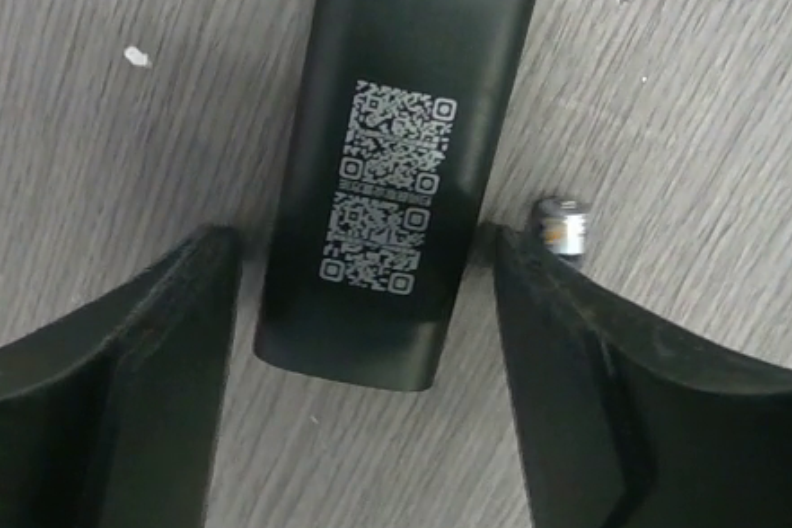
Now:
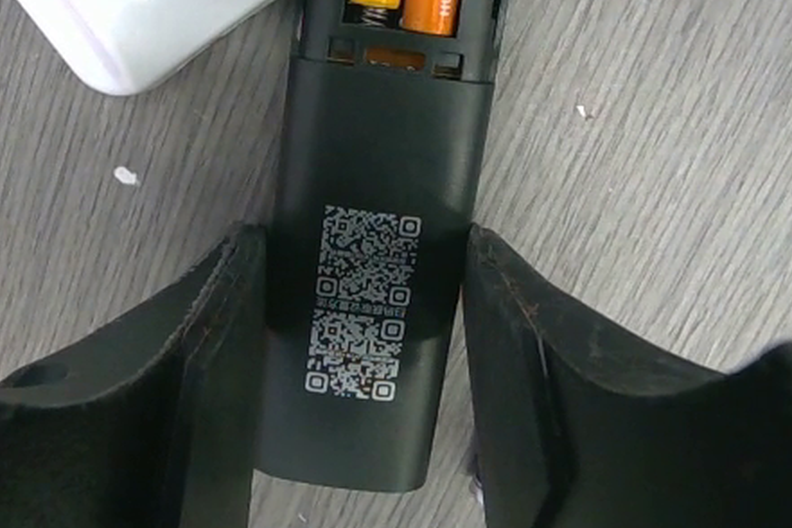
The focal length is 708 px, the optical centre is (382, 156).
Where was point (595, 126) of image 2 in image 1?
[630, 10]
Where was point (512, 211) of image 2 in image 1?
[540, 99]
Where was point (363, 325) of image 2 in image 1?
[386, 212]
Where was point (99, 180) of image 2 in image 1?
[109, 60]
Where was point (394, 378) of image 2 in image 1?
[413, 270]
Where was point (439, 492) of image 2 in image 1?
[456, 391]
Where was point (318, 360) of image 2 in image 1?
[336, 246]
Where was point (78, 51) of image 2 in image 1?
out of view
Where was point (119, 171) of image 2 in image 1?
[130, 51]
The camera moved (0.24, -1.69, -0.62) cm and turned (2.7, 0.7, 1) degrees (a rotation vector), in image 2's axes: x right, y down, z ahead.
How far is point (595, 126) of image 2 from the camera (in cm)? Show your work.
Same point in image 1: (630, 10)
Lens distortion: small
With the camera's turn undone = (630, 10) rotated by (-2.7, -0.7, -1) degrees = (616, 41)
Disparity in y = 41 - 126 = -85 px
Pixels from centre = 41 - 156 = -115 px
Depth = (focal length * move down - pixels from centre * move ahead) / disparity = (708 * (-1.69) - (-115) * (-0.62)) / (-85) = (-1196.52 - 71.3) / (-85) = -1267.82 / (-85) = 14.9 cm
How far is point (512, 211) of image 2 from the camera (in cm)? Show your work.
Same point in image 1: (540, 99)
Lens distortion: small
With the camera's turn undone = (540, 99) rotated by (-2.7, -0.7, -1) degrees = (530, 130)
Disparity in y = 130 - 211 = -81 px
Pixels from centre = 130 - 156 = -26 px
Depth = (focal length * move down - pixels from centre * move ahead) / disparity = (708 * (-1.69) - (-26) * (-0.62)) / (-81) = (-1196.52 - 16.12) / (-81) = -1212.64 / (-81) = 15.0 cm
